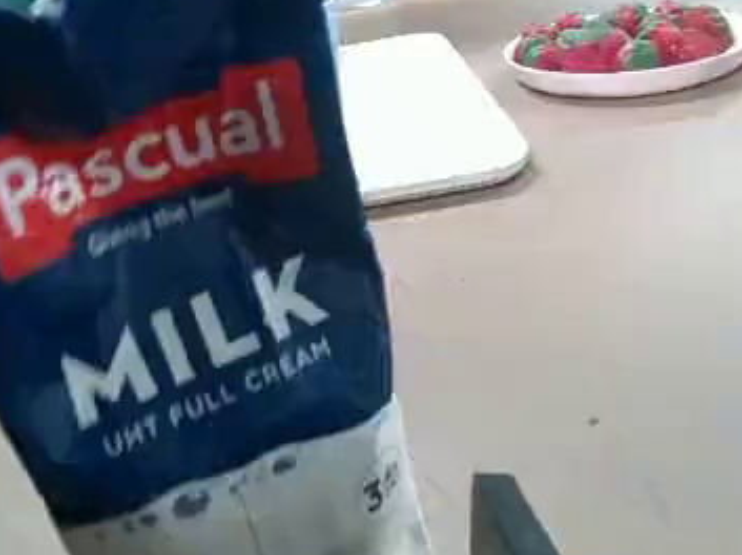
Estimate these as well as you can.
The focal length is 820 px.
Needed: the hand-frame displacement taking the fingertips to the carton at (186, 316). Answer in meters. Use a full sentence.
Answer: 0.007 m left, 0.038 m up and 0.021 m back to get there.
